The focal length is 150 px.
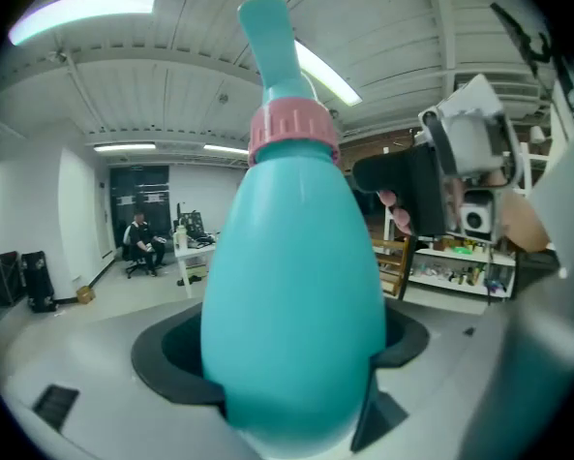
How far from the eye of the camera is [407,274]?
108.4cm

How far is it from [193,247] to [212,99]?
2.477m

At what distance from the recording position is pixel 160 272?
104.88 inches

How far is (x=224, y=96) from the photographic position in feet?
5.938

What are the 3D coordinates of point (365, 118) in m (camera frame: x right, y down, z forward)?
(1.780, -2.502, 2.579)

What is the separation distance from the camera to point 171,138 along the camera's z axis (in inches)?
101.42

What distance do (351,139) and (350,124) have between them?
44.2cm

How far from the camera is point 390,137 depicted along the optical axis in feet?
7.823

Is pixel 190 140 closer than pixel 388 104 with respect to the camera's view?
No

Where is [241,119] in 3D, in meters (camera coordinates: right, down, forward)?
(-1.003, -2.428, 2.674)

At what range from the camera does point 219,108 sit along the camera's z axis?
2152 millimetres

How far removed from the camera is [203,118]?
7.750ft

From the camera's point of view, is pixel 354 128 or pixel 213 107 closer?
pixel 213 107

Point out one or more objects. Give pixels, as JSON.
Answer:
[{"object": "collar", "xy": [292, 131]}]

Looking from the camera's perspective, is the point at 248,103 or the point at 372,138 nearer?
the point at 248,103

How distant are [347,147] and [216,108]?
3034mm

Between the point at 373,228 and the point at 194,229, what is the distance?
3.273 meters

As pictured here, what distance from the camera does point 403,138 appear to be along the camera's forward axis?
2.206 m
